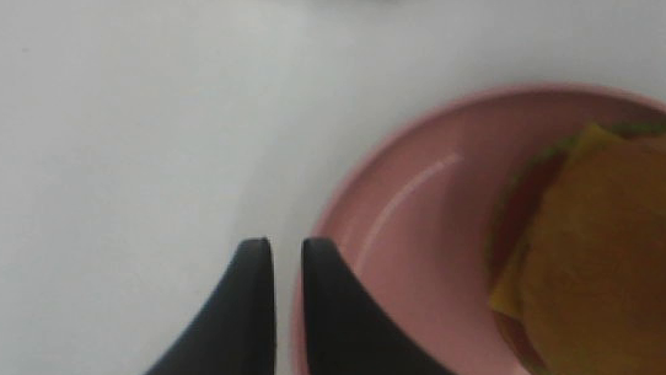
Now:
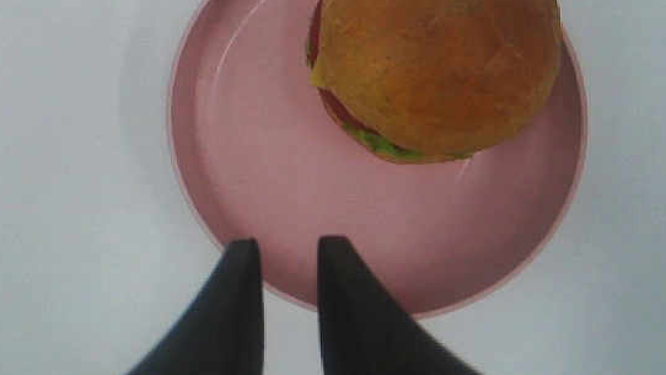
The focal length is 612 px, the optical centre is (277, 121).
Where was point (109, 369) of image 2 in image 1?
out of view
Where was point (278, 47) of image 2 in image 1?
[435, 221]
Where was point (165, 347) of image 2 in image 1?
on the gripper
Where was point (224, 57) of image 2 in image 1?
[368, 223]
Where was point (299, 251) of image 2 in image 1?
out of view
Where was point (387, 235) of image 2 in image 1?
out of view
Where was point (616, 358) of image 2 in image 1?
out of view
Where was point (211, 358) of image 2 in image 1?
on the gripper
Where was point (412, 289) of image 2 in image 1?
out of view
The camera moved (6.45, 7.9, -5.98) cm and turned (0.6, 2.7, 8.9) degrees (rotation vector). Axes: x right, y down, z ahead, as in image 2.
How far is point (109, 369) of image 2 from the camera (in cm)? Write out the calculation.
Match in image 1: out of view, so can't triangulate
Estimated depth ≈ 32.8 cm
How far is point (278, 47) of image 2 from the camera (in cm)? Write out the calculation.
Match in image 1: (435, 221)
Lens distortion: small
With the camera's turn undone = (435, 221) rotated by (-0.6, -2.7, -8.9) degrees = (419, 203)
Shift in y = 203 - 47 = 156 px
Pixels from centre = 203 - 121 = 82 px
Depth = (focal length * move down - pixels from centre * move ahead) / shift = (612 * 7.9 - 82 * (-5.98)) / 156 = (4834.8 - (-490.36)) / 156 = 5325.16 / 156 = 34.1 cm
